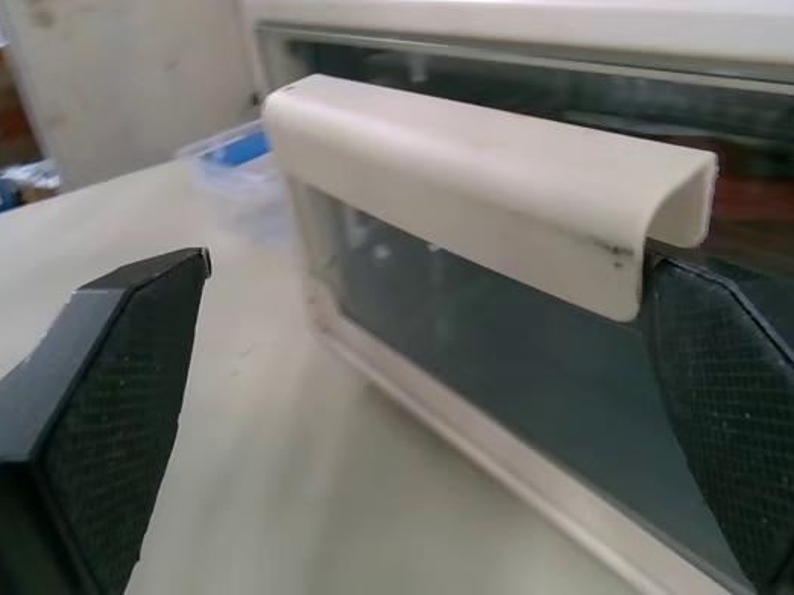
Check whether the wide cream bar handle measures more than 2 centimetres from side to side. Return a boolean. True
